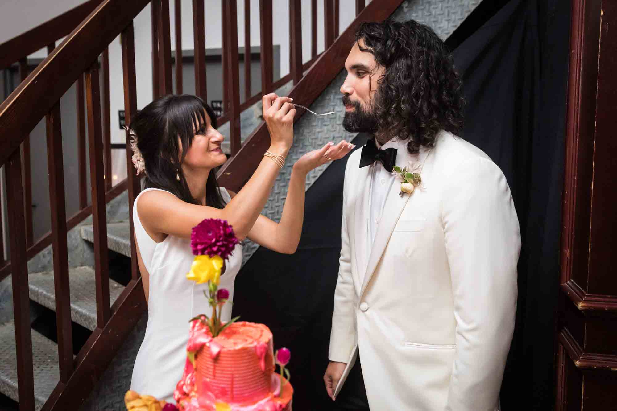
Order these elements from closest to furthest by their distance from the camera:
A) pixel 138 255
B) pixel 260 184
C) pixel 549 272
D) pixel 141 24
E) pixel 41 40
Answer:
pixel 260 184 → pixel 138 255 → pixel 549 272 → pixel 41 40 → pixel 141 24

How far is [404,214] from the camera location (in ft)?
4.75

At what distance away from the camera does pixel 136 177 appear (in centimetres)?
197

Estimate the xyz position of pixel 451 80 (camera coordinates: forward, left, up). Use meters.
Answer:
(1.60, -0.44, 0.39)

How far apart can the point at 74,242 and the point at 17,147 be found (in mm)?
1313

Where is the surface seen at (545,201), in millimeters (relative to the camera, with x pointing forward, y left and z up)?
(2156, -987, 17)

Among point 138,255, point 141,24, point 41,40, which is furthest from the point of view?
point 141,24

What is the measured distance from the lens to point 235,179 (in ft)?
6.42

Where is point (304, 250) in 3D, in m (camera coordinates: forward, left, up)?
(2.28, 0.02, -0.20)

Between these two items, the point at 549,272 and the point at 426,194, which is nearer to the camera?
the point at 426,194

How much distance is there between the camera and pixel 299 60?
2.04 m

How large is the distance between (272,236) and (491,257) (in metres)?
0.68

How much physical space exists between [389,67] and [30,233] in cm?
231

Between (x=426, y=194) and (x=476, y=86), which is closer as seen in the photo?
(x=426, y=194)

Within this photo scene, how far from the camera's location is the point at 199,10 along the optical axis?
1924 mm

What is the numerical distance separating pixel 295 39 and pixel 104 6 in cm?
71

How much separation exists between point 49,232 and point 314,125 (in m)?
1.53

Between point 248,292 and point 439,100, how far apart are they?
1220 mm

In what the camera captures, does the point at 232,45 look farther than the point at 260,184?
Yes

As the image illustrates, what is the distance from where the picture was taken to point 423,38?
5.18 ft

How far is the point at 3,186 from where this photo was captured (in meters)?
4.58

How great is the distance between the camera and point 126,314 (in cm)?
184

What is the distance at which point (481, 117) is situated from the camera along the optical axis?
7.37 feet
